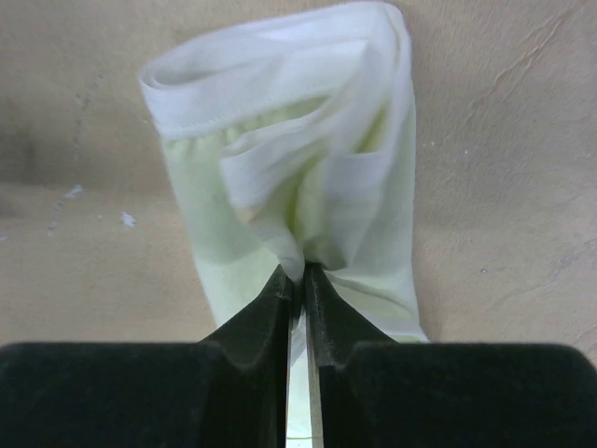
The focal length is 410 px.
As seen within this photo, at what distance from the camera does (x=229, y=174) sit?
14.2cm

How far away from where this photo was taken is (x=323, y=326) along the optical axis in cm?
8.7

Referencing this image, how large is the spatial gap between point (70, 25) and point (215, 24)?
4.3 centimetres

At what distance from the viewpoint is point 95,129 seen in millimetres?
140

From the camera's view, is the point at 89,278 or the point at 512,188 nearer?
the point at 512,188

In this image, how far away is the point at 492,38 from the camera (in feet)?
0.411

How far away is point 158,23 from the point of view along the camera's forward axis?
122 mm

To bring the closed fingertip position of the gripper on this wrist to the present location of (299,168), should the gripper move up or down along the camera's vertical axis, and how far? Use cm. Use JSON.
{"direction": "up", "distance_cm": 3.7}

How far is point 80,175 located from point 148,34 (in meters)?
0.059

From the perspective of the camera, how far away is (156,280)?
0.179 metres

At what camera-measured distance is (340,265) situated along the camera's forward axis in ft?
0.531

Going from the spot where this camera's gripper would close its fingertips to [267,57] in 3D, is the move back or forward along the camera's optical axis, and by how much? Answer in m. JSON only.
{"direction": "back", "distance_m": 0.023}

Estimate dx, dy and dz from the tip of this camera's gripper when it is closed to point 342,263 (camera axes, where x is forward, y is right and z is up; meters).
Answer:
(0.012, 0.017, 0.002)

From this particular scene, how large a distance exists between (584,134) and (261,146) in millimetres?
116

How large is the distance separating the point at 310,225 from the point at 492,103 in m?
0.075

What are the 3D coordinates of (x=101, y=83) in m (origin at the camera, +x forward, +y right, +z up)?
(0.131, -0.063, 0.045)

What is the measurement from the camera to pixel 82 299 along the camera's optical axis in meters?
0.184

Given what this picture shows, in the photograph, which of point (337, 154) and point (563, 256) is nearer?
point (337, 154)

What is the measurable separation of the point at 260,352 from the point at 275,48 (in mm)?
94

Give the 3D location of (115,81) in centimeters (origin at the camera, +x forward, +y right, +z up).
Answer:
(13.1, -5.9, 4.6)

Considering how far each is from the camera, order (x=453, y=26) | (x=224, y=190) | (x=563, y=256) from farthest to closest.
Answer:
(x=563, y=256) → (x=224, y=190) → (x=453, y=26)

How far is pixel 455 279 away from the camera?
0.181m

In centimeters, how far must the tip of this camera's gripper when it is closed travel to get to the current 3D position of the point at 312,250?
0.9

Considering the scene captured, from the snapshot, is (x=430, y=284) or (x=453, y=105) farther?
(x=430, y=284)

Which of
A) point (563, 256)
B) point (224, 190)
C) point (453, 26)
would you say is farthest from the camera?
point (563, 256)

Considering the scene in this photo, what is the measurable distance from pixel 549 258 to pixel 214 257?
0.479 feet

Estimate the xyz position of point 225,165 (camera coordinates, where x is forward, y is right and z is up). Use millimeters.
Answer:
(141, -25, 20)
